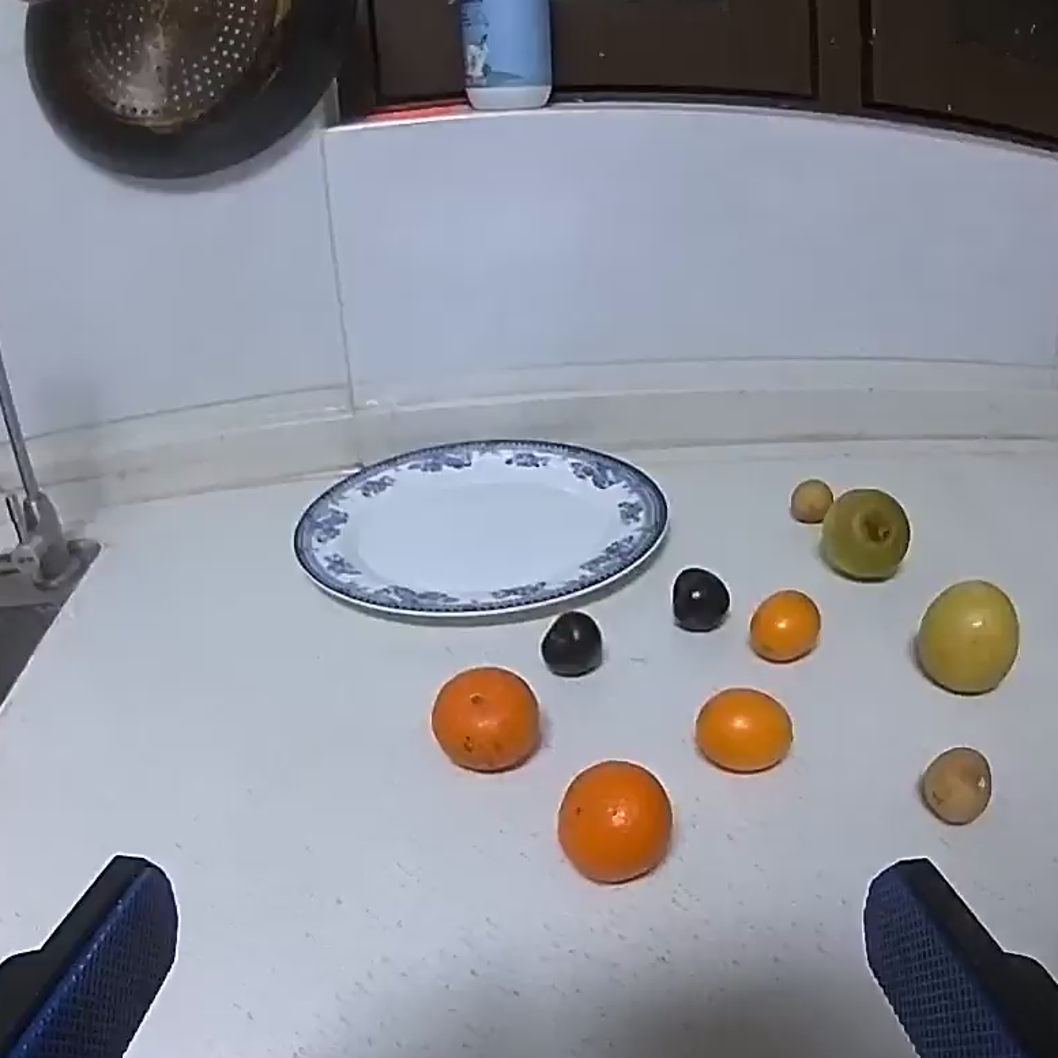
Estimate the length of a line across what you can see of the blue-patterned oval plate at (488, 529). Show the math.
Real size ≈ 21.4 cm
Edges: (296, 544), (666, 515)
Size in the image = sqrt((666 - 296)^2 + (544 - 515)^2) = 371 px
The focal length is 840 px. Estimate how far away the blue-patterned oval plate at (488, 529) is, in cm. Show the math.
Distance = focal length * real size / size in the image = 840 * 21.4 / 371 = 48.5 cm
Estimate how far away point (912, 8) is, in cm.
47.1
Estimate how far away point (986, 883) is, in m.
0.26
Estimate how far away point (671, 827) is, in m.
0.29
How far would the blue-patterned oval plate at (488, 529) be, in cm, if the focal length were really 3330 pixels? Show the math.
Distance = focal length * real size / size in the image = 3330 * 21.4 / 371 = 192.1 cm
